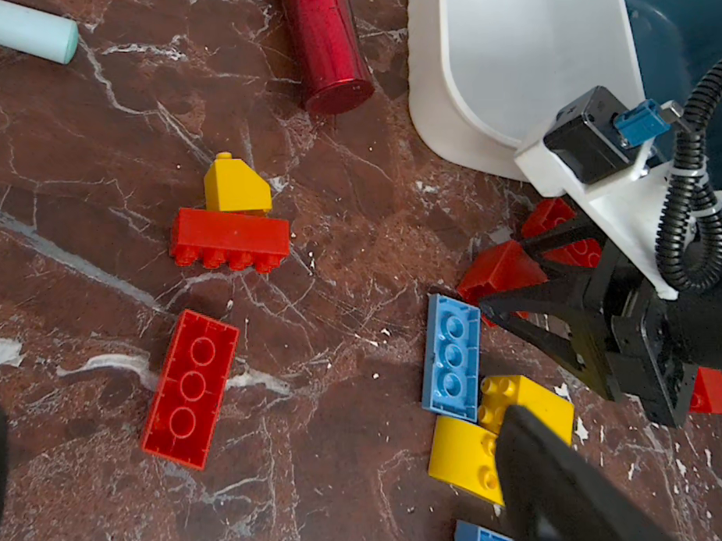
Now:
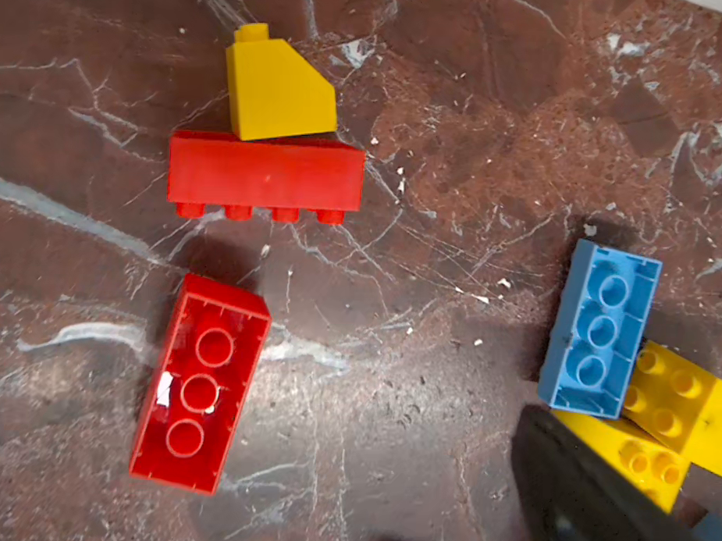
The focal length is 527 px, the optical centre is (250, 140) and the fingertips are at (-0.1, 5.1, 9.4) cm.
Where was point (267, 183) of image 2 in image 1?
[235, 235]
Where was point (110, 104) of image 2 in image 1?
[134, 206]
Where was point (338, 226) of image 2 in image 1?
[275, 288]
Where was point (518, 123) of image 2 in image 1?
[376, 228]
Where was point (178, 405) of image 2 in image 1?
[177, 395]
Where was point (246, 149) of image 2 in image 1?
[222, 216]
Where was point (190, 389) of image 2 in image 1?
[186, 382]
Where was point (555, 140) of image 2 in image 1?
[399, 239]
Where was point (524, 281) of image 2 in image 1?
[397, 331]
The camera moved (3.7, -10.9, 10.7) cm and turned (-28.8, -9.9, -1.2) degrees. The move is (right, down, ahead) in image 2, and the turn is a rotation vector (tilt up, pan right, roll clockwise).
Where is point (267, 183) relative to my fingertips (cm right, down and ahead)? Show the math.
In image 1: (235, 235)
Lens distortion: small
With the camera's turn undone = (235, 235) rotated by (28.8, 9.9, 1.2) degrees = (331, -38)
Parallax in y = -38 − 183 = -221 px
Pixels from centre = -38 − 140 = -178 px
Depth = (focal length × move down − pixels from centre × move ahead) ÷ parallax = (527 × (-10.9) − (-178) × 10.7) ÷ (-221) = (-5744.3 − (-1904.6)) ÷ (-221) = -3839.7 ÷ (-221) = 17.4 cm
Right of the camera = (x − centre x) × depth ÷ focal length = (267 − 250) × 17.4 ÷ 527 = 0.6 cm
Down from the camera = (y − centre y) × depth ÷ focal length = (183 − 140) × 17.4 ÷ 527 = 1.4 cm
Offset = (right, down, depth) − fingertips = (0.6, 1.4, 17.4) − (-0.1, 5.1, 9.4) = (0.7, -3.7, 8.0) cm
Between the fingers? no
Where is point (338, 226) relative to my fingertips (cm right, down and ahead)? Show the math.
In image 1: (275, 288)
Lens distortion: small
With the camera's turn undone = (275, 288) rotated by (28.8, 9.9, 1.2) degrees = (369, 18)
Parallax in y = 18 − 226 = -208 px
Pixels from centre = 18 − 140 = -122 px
Depth = (focal length × move down − pixels from centre × move ahead) ÷ parallax = (527 × (-10.9) − (-122) × 10.7) ÷ (-208) = (-5744.3 − (-1305.4)) ÷ (-208) = -4438.9 ÷ (-208) = 21.3 cm
Right of the camera ≈ 3.5 cm
Down from the camera ≈ 3.3 cm
Offset = (right, down, depth) − fingertips = (3.5, 3.3, 21.3) − (-0.1, 5.1, 9.4) = (3.6, -1.8, 11.9) cm
Between the fingers? no
